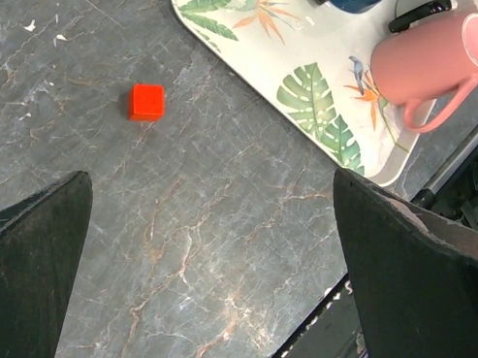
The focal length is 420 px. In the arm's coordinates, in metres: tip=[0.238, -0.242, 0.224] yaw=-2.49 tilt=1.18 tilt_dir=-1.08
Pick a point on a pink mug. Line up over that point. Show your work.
Pink mug: pixel (433, 61)
Spot straight below the gripper: (119, 216)
Error right in the picture ~ 0.281 m
Error up in the picture ~ 0.146 m
Picture right, in the arm's axes = (cos(yaw), sin(yaw)) = (cos(-2.49), sin(-2.49)) = (-0.795, -0.606)
Picture up, in the arm's axes = (-sin(yaw), cos(yaw)) = (0.606, -0.795)
Move = error right * picture right + error up * picture up = 0.281 * (-0.795, -0.606) + 0.146 * (0.606, -0.795) = (-0.135, -0.286) m
Goal = tip + move = (0.238, -0.242) + (-0.135, -0.286) = (0.103, -0.528) m
Distance to move = sqrt((-0.135)**2 + (-0.286)**2) = 0.316 m
Lined up before moving (within 0.02 m)? 0.316 >= 0.02, so no
